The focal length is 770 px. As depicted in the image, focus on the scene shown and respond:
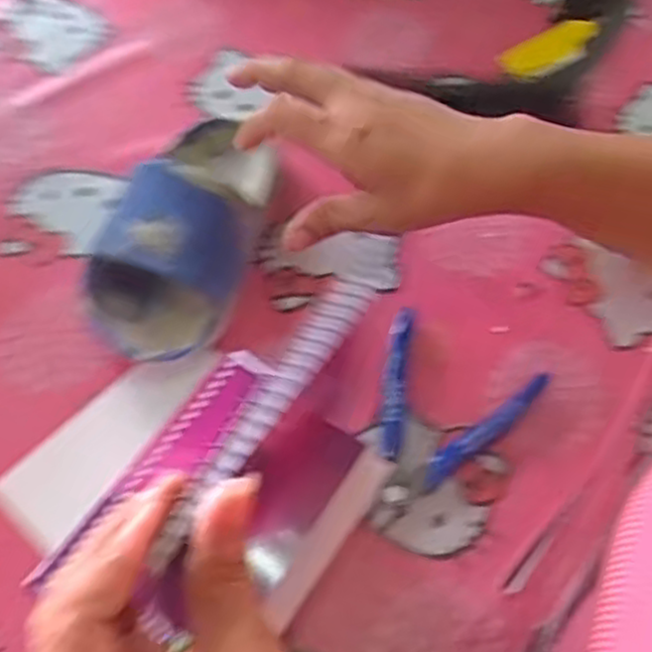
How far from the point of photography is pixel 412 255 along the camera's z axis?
1.514 feet

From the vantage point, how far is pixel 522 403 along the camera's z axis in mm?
408

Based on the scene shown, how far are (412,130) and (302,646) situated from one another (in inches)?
9.85

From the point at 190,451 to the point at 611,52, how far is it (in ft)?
1.44

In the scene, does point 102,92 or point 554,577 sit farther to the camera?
point 102,92

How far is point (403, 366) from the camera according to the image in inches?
16.94

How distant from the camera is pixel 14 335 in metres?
0.43

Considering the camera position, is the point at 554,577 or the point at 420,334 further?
the point at 420,334

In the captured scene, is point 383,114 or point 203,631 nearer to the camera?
point 203,631

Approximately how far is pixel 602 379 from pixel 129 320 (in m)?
0.27

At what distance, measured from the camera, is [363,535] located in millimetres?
383

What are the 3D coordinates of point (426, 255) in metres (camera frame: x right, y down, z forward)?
(0.060, -0.042, 0.464)

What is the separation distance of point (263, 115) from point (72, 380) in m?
0.17

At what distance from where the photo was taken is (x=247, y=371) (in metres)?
0.35

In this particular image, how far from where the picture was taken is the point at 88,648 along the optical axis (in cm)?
20.2

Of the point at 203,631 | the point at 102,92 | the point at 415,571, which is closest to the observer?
the point at 203,631

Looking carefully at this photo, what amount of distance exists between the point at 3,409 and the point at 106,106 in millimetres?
220

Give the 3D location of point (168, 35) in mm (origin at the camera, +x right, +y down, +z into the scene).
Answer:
(-114, -211, 553)

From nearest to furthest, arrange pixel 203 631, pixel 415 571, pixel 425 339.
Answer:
pixel 203 631
pixel 415 571
pixel 425 339

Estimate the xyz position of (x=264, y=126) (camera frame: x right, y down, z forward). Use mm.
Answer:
(-31, -101, 390)

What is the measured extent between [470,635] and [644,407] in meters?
0.16

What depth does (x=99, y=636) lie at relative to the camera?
20.5 centimetres

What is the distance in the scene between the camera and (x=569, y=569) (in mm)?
378
